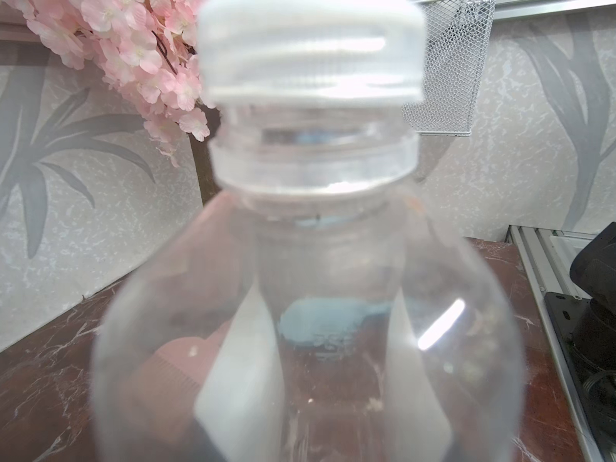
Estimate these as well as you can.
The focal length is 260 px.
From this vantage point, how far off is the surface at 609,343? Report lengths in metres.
Approx. 0.247 m
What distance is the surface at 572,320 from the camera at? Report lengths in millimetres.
Approx. 319 mm
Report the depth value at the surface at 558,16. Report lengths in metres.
Approx. 0.381 m
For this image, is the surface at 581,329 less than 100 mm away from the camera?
Nope
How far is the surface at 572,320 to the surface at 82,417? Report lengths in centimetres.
Approx. 61.5 cm
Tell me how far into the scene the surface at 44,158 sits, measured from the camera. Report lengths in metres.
Approx. 0.461 m
